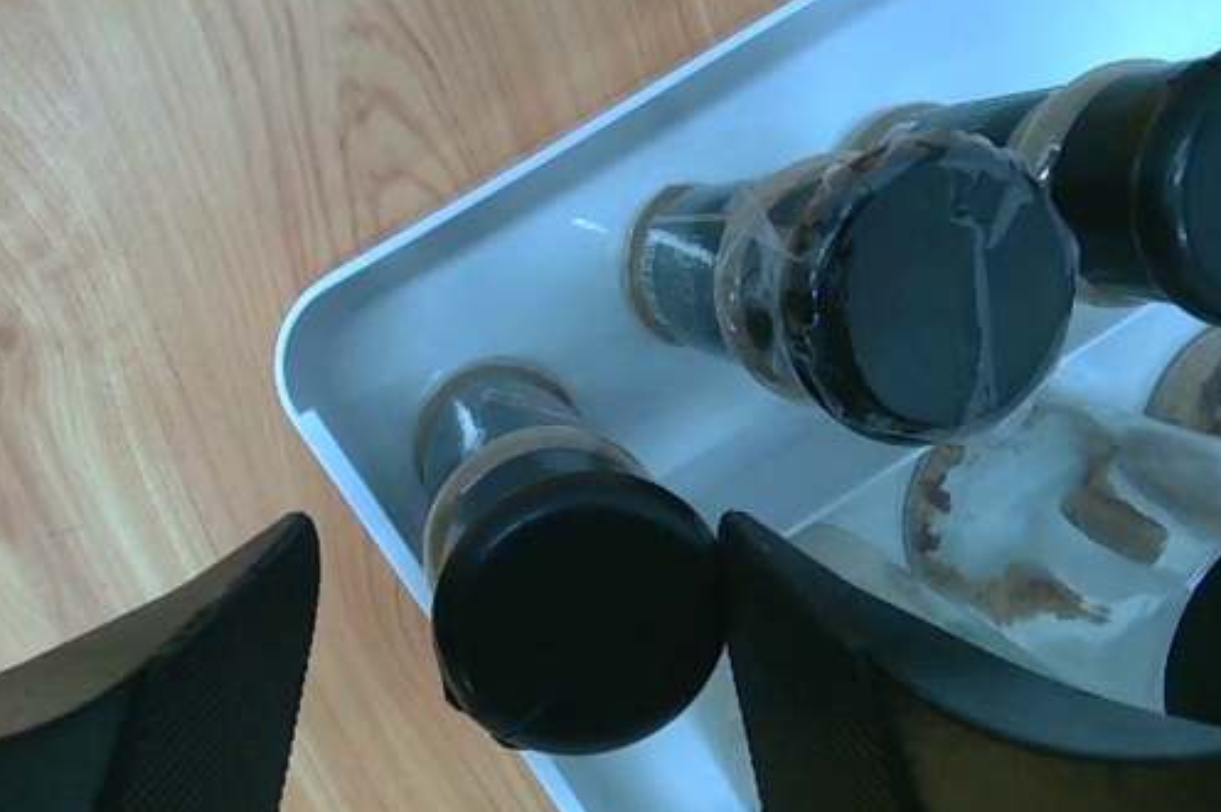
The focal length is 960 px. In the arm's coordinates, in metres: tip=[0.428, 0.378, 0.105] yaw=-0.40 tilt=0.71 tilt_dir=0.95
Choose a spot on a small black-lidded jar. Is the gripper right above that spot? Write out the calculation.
Small black-lidded jar: at (572, 572)
Where the gripper would land: (518, 531)
Error right in the image ~ 0.002 m
Error up in the image ~ 0.002 m
Image right, in the arm's axes = (cos(yaw), sin(yaw)) = (cos(-0.40), sin(-0.40)) = (0.921, -0.389)
Image up, in the arm's axes = (-sin(yaw), cos(yaw)) = (0.389, 0.921)
Move = error right * image right + error up * image up = 0.002 * (0.921, -0.389) + 0.002 * (0.389, 0.921) = (0.003, 0.001) m
Target = tip + move = (0.428, 0.378) + (0.003, 0.001) = (0.431, 0.379) m
Distance to move = sqrt(0.003**2 + 0.001**2) = 0.003 m
Lined up (within 0.02 m)? 0.003 < 0.02, so yes
